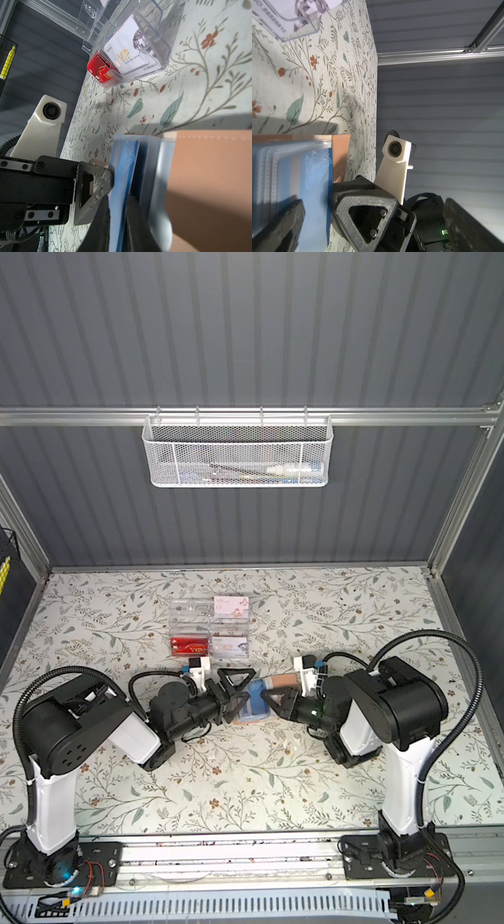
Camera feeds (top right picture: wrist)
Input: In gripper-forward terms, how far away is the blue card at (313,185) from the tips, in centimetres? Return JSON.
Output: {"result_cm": 1.9}
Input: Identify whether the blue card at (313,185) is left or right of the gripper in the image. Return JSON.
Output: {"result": "left"}
